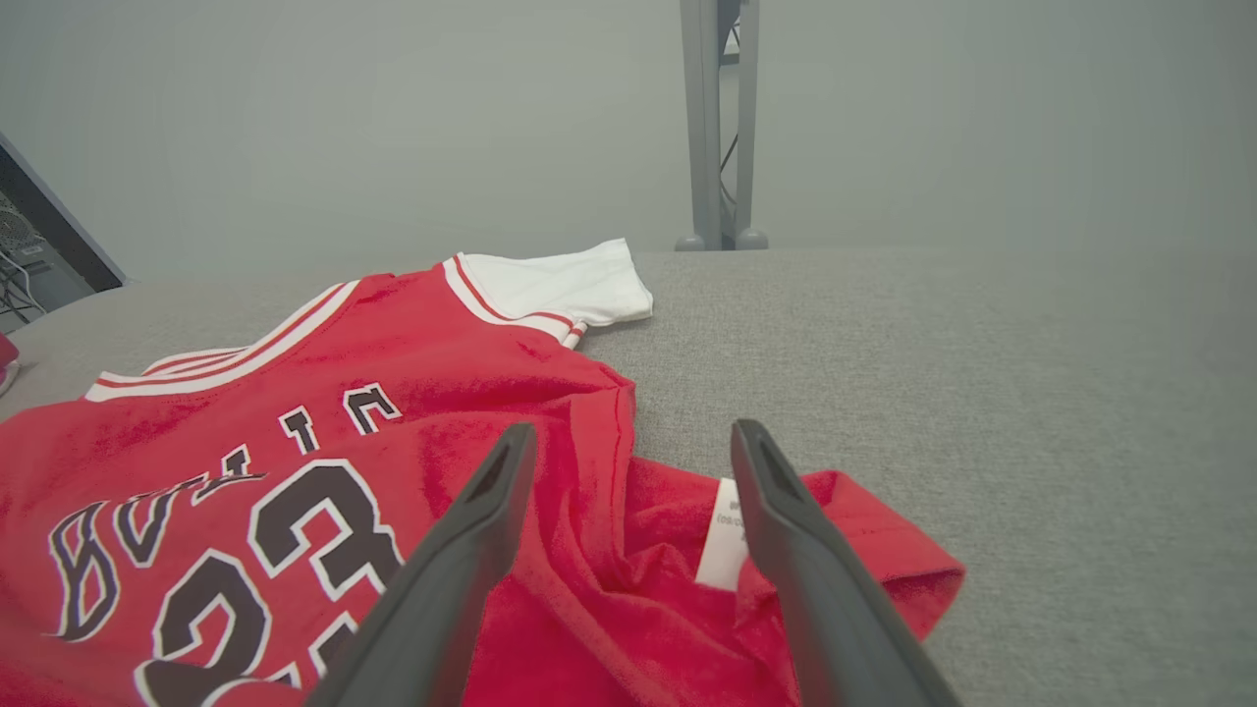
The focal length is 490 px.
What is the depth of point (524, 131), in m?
0.55
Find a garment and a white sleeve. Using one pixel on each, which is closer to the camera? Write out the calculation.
Garment: at (229, 492), depth ≈ 16.7 cm
White sleeve: at (577, 288), depth ≈ 28.0 cm
Compare the depths: 16.7 < 28.0
Closer to the camera: garment
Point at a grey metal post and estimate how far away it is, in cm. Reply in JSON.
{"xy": [700, 42], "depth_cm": 47.3}
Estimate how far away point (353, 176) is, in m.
0.61
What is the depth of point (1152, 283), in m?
0.24
